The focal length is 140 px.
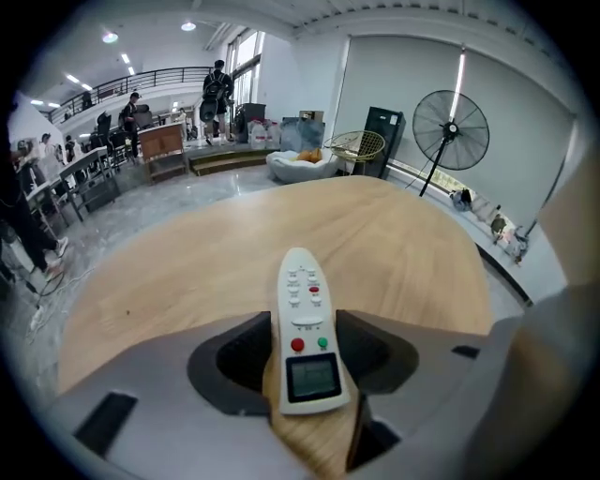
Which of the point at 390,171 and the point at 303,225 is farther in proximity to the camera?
the point at 390,171

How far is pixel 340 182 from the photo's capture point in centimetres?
41.7

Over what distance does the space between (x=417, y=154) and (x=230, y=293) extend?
8.145 ft

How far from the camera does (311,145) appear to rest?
6.720 feet

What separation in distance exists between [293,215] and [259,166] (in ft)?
7.62

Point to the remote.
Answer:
[307,352]

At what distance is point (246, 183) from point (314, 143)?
1.39 meters

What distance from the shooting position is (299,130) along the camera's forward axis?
70.66 inches

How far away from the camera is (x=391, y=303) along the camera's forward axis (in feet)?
0.43

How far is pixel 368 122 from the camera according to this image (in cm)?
125.2

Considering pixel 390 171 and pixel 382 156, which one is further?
pixel 390 171

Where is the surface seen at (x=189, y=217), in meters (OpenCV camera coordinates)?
(-0.186, -0.039, 0.196)

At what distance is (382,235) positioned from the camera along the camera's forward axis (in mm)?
225

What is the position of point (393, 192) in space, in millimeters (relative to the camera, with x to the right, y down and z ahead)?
(323, -175, 439)

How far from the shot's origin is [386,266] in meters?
0.17

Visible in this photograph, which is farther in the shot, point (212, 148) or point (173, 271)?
point (212, 148)

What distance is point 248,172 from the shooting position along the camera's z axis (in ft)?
5.92

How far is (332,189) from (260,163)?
2.32 m
